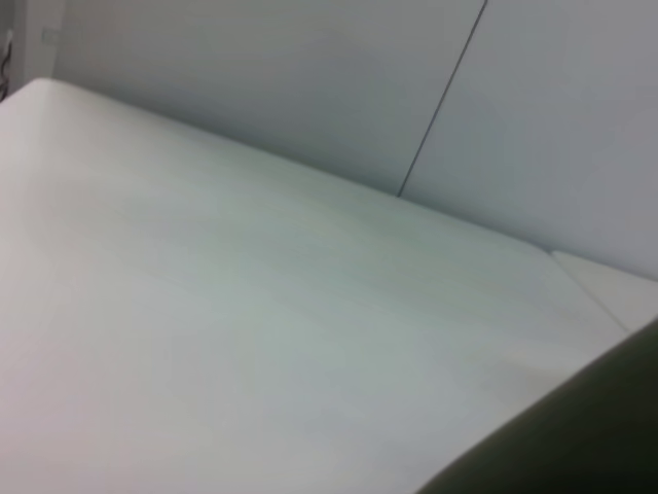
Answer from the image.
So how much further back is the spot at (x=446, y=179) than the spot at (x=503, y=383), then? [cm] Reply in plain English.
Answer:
The extra depth of the spot at (x=446, y=179) over the spot at (x=503, y=383) is 28.4 cm.
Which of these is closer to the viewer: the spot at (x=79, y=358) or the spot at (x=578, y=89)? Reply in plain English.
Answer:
Comparing the spot at (x=79, y=358) and the spot at (x=578, y=89), the smaller distance from the camera belongs to the spot at (x=79, y=358).
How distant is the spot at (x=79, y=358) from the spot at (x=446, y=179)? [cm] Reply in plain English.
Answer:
A straight line from the spot at (x=446, y=179) to the spot at (x=79, y=358) would be 49.6 cm long.
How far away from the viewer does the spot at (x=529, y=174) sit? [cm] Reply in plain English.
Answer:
The distance between the lens and the spot at (x=529, y=174) is 70.2 cm.
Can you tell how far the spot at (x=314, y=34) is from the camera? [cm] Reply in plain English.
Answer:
The spot at (x=314, y=34) is at a depth of 61.1 cm.
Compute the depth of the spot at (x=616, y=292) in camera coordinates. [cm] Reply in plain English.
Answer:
The camera is separated from the spot at (x=616, y=292) by 70.6 cm.
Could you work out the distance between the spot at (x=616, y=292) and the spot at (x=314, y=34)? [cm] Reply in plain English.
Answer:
From the spot at (x=616, y=292) to the spot at (x=314, y=34) it is 43.4 cm.
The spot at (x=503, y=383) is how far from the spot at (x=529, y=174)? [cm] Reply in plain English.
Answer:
The distance separating the spot at (x=529, y=174) and the spot at (x=503, y=383) is roughly 35.3 cm.
